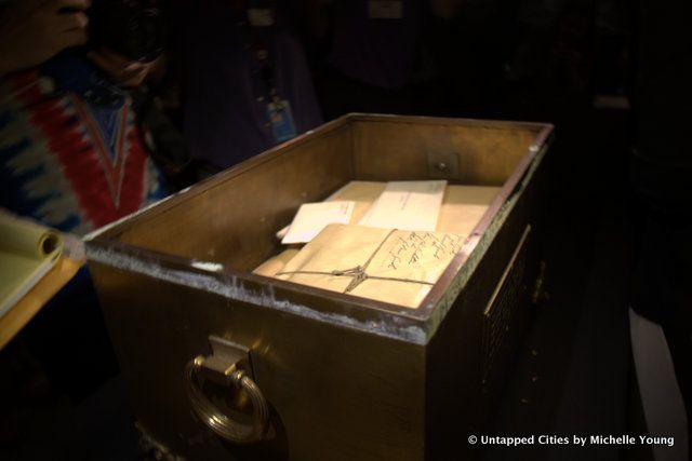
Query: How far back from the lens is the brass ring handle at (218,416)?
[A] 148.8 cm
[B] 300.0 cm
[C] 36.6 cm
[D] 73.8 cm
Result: D
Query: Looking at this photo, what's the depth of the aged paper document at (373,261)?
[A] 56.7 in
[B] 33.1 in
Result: B
